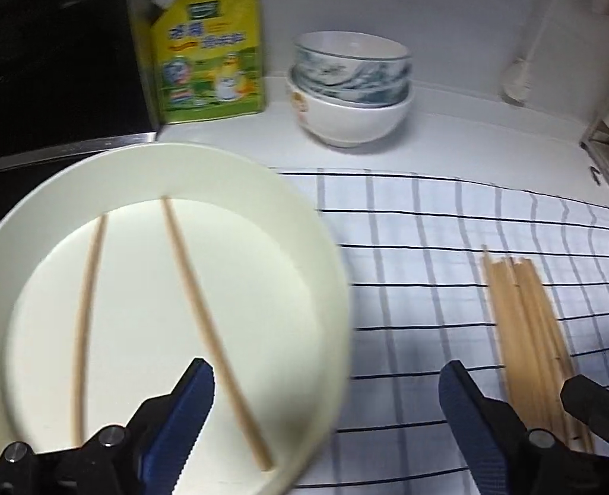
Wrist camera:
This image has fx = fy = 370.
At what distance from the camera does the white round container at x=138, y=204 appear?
30.3 cm
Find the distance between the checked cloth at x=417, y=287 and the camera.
29.9 cm
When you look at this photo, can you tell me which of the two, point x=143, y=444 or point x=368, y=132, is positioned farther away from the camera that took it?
Point x=368, y=132
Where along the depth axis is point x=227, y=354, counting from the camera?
23.2 cm
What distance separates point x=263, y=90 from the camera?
43.8 cm
